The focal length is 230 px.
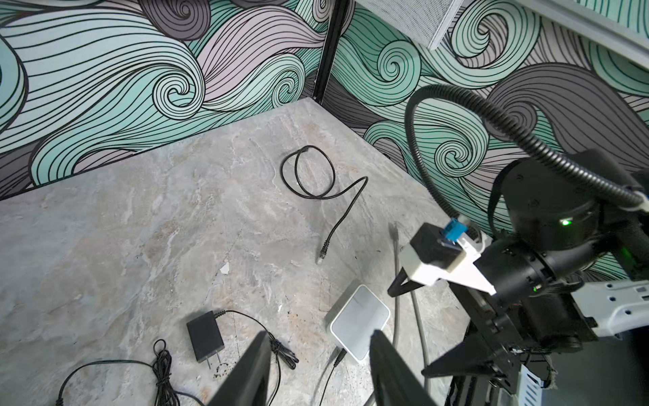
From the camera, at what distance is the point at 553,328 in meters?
0.346

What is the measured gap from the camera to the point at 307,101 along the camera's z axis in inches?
30.86

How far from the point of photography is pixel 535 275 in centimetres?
21.5

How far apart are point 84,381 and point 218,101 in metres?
0.547

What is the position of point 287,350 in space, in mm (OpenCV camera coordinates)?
(-49, 200, 344)

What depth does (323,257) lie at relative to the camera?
44.8cm

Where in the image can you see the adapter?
[205, 336]

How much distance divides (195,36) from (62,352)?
52.7cm

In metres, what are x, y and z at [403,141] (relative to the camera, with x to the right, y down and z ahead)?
(0.273, -0.203, 0.743)

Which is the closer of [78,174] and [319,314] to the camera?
[319,314]

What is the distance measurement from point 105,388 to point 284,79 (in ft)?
2.409

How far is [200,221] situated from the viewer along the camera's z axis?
0.430 metres

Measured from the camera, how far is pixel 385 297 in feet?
1.453

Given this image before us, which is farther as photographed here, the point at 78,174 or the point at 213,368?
the point at 78,174

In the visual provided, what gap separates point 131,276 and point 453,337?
565mm

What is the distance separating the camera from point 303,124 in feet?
2.299

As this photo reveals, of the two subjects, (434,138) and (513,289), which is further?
(434,138)

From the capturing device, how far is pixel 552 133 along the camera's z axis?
51.7cm
